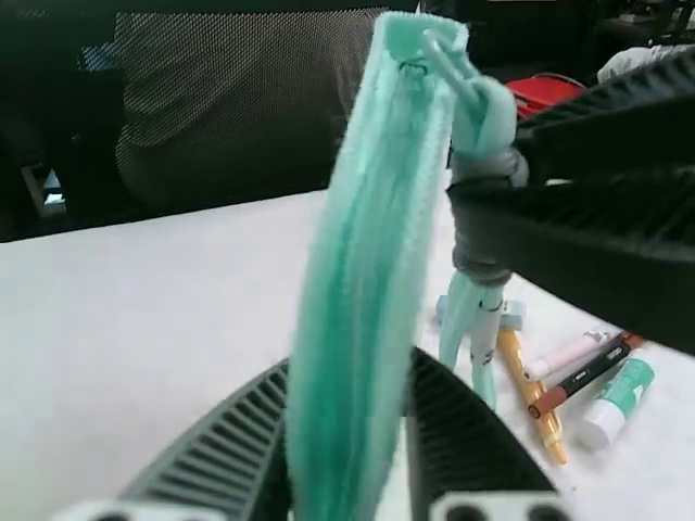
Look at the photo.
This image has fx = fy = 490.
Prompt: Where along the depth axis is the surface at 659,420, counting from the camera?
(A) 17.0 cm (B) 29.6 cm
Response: B

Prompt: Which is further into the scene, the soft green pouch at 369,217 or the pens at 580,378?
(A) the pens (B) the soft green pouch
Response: A

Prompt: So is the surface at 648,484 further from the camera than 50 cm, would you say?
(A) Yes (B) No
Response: B

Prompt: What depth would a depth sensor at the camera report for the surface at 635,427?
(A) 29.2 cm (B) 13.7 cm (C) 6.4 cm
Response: A

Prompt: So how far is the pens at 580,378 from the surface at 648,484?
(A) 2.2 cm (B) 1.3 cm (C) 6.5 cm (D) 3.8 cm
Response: C

